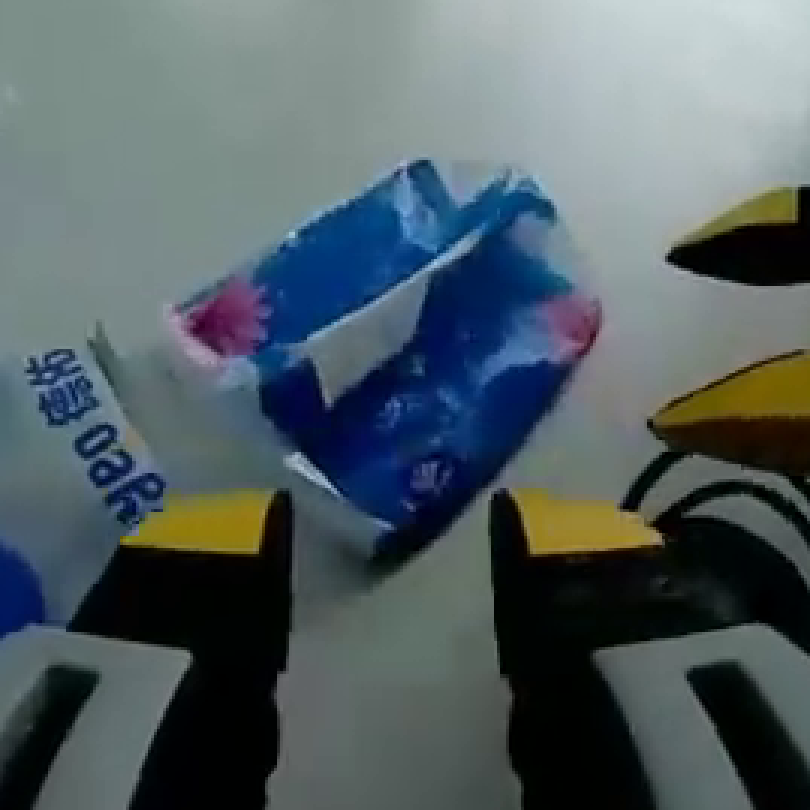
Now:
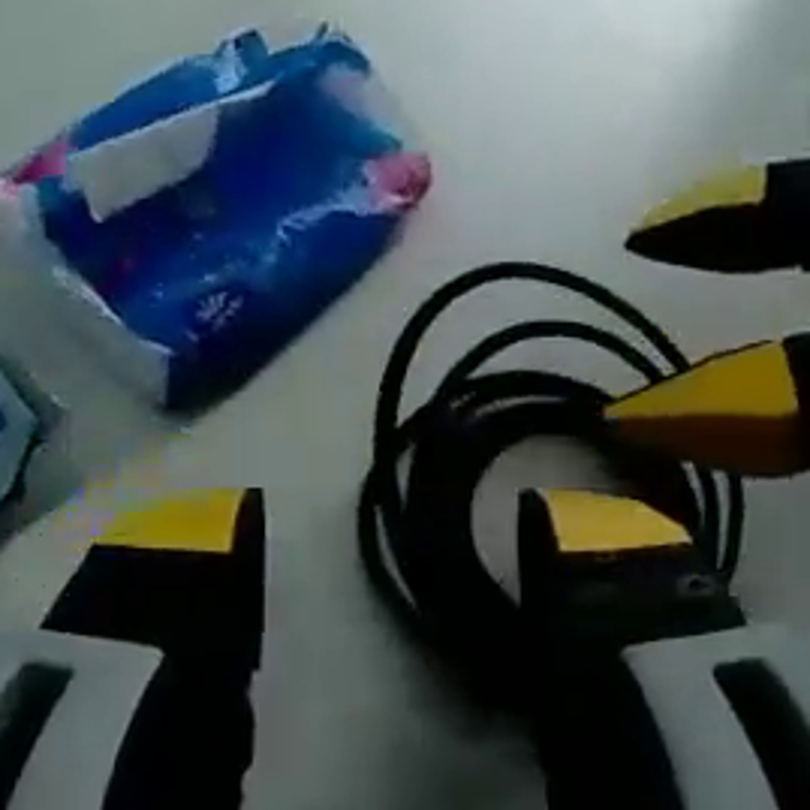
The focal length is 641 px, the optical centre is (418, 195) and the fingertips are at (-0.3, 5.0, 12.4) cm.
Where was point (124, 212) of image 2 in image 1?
[351, 391]
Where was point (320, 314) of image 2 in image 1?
[505, 464]
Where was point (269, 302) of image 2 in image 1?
[473, 466]
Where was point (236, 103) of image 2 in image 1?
[442, 268]
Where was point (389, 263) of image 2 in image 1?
[564, 408]
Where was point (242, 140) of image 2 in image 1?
[443, 299]
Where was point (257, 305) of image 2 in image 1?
[464, 471]
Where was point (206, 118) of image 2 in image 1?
[417, 289]
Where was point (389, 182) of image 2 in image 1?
[565, 328]
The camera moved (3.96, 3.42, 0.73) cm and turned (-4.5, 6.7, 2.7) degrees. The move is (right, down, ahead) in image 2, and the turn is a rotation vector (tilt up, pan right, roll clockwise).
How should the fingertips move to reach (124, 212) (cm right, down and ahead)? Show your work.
In image 1: (351, 391)
Lens distortion: too large to triangulate
Estimated depth: about 15.7 cm
Right of the camera: about -7.8 cm
Down from the camera: about 0.5 cm
From the fingertips = (right, down, depth) - fingertips = (-7.8, 0.5, 15.7) - (-0.3, 5.0, 12.4) = (-7.5, -4.5, 3.3) cm
Between the fingers? no
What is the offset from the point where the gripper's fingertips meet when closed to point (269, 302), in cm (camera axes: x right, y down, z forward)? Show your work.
In image 1: (473, 466)
Lens distortion: noticeable, but triangulation still works here
Corrected for the turn = (473, 466) rotated by (4.5, -6.7, -2.7) degrees = (409, 406)
Parallax in x = 409 - 269 = 140 px
Pixels from centre = 409 - 418 = -9 px
Depth = (focal length * move right - pixels from centre * move ahead) / parallax = (641 * 3.96 - (-9) * 0.73) / 140 = (2538.36 - (-6.57)) / 140 = 2544.93 / 140 = 18.2 cm
Right of the camera: about -4.4 cm
Down from the camera: about 3.1 cm
From the fingertips = (right, down, depth) - fingertips = (-4.4, 3.1, 18.2) - (-0.3, 5.0, 12.4) = (-4.1, -1.9, 5.8) cm
Between the fingers? no
